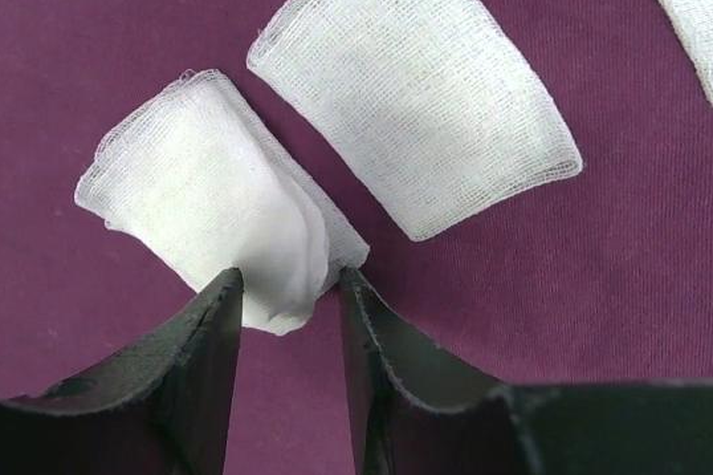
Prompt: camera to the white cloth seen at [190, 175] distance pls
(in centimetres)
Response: 13.4 centimetres

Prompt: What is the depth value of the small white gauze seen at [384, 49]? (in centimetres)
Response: 11.9 centimetres

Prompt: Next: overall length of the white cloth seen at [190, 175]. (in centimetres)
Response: 7.2 centimetres

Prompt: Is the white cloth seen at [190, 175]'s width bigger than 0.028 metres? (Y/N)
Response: Y

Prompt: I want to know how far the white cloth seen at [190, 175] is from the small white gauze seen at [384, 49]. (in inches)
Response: 2.3 inches

